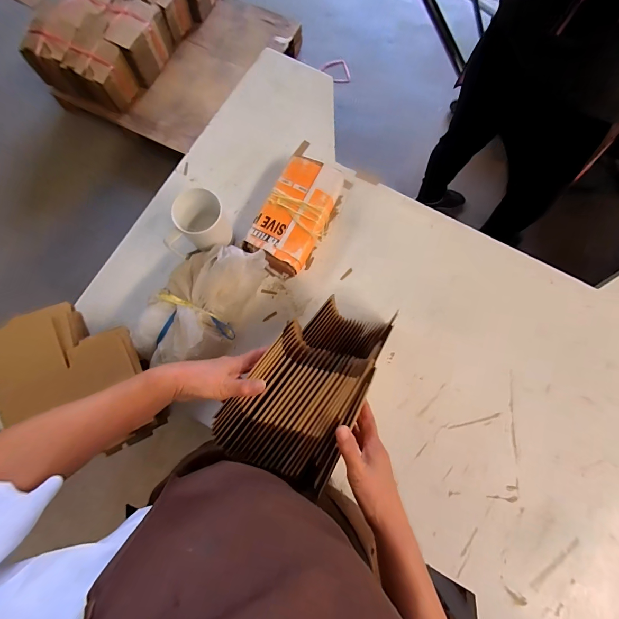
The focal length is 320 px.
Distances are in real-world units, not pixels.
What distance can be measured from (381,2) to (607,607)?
7.811 ft

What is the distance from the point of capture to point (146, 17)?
1441 mm

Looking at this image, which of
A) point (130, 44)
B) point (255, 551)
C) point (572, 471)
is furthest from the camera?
point (130, 44)

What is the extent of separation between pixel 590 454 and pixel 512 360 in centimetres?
21.9

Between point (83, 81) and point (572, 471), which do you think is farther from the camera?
point (83, 81)

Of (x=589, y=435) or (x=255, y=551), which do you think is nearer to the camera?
(x=255, y=551)

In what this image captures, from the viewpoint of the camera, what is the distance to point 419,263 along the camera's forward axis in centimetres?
64.1

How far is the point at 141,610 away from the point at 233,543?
0.214 ft

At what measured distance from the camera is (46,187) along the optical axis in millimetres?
1625

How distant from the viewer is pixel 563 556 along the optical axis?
553mm

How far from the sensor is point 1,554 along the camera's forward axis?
0.732 feet

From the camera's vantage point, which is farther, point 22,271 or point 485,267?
point 22,271

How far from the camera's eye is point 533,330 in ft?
2.10

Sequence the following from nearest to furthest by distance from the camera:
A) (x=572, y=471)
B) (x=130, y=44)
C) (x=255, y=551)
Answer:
(x=255, y=551), (x=572, y=471), (x=130, y=44)

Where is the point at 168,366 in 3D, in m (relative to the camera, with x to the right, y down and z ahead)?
(-0.176, 0.072, 0.400)

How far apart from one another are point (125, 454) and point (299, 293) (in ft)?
3.44

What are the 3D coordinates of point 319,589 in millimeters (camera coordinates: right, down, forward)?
(7, 187, 215)

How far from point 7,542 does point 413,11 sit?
228.3 cm

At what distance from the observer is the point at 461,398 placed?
0.61 m

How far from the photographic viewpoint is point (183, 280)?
57.3 cm

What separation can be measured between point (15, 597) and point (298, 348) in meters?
0.32

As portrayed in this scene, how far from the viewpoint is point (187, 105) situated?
1.62m

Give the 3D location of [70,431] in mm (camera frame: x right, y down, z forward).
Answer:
(-240, 122, 322)
